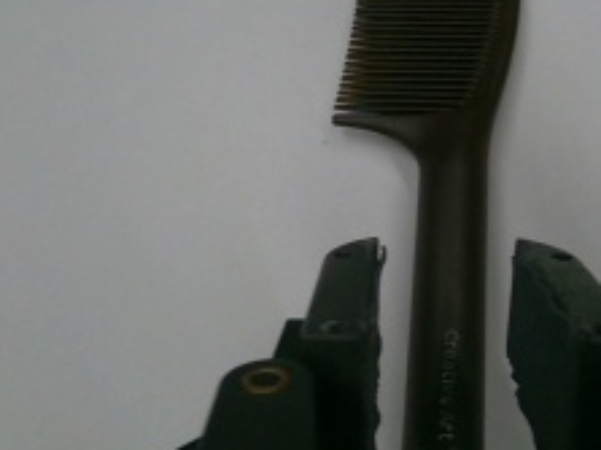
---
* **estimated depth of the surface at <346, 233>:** 16 centimetres.
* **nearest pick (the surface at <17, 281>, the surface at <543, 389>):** The surface at <543, 389>.
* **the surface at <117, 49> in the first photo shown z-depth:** 20 centimetres.
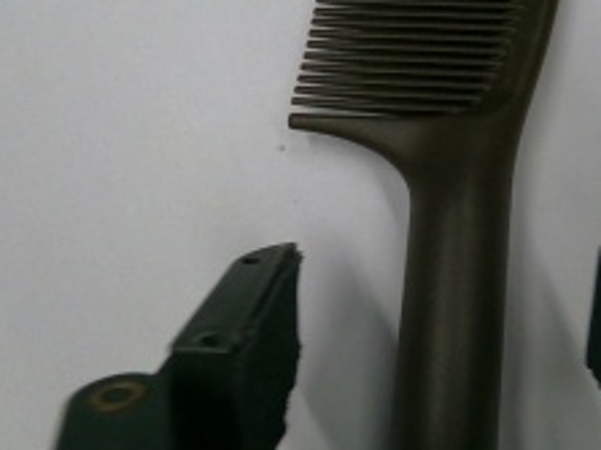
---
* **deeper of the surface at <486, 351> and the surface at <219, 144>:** The surface at <219, 144>.
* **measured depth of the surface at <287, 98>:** 13 centimetres.
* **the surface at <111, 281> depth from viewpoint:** 13 centimetres.
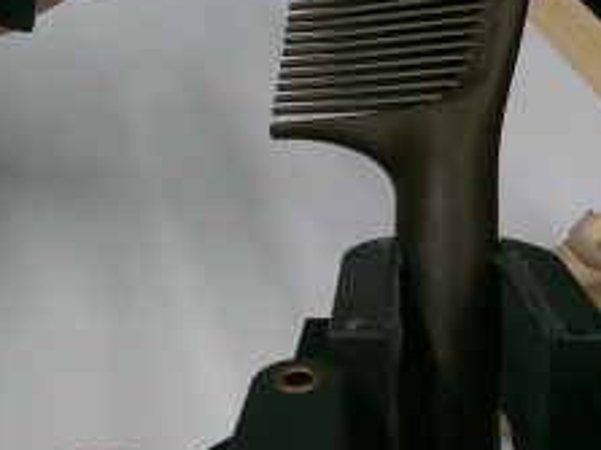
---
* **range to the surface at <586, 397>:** 6 centimetres.
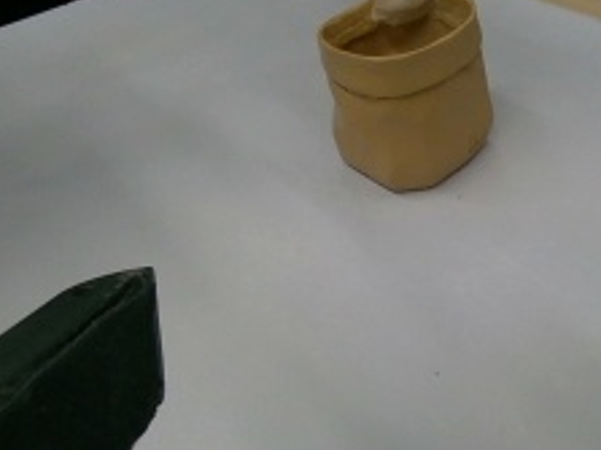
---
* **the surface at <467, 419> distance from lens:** 20 centimetres.
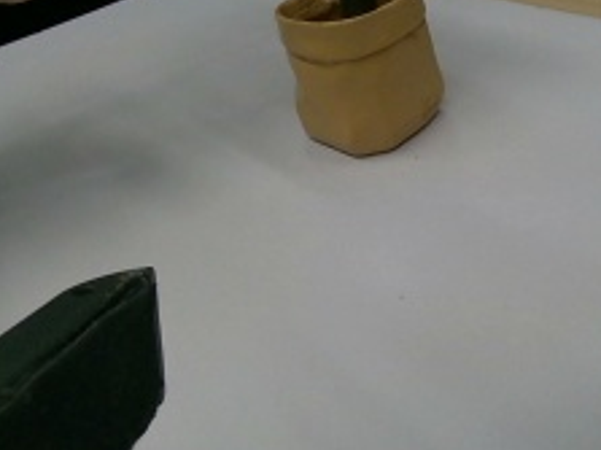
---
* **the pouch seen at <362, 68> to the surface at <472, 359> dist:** 16 centimetres.
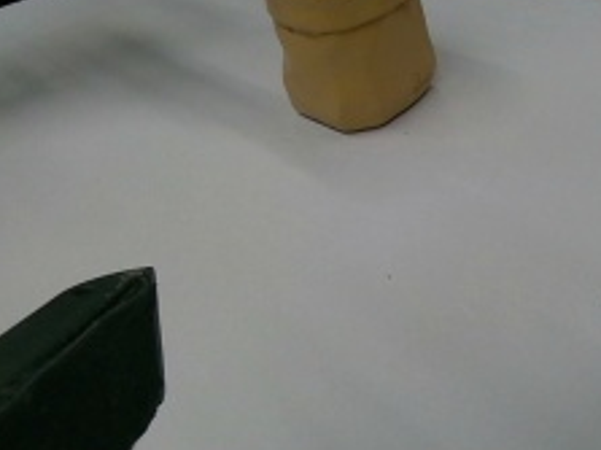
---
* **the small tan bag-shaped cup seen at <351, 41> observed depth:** 28 centimetres.
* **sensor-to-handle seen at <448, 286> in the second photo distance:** 10 centimetres.
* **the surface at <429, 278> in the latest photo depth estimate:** 23 centimetres.
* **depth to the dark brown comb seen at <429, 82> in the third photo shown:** 9 centimetres.
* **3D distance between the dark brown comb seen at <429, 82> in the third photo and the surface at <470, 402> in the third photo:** 5 centimetres.
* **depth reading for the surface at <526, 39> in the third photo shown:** 48 centimetres.
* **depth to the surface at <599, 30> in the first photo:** 18 centimetres.
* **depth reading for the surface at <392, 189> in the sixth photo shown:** 27 centimetres.
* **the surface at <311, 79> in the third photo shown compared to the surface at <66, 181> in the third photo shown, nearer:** The surface at <311, 79> in the third photo shown.
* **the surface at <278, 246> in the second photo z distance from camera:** 9 centimetres.
